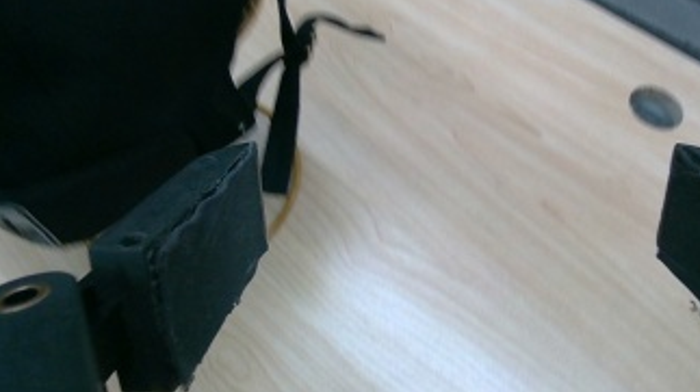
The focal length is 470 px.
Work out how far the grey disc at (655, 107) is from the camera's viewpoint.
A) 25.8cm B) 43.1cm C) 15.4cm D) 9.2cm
B
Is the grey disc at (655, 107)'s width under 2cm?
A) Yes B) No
B
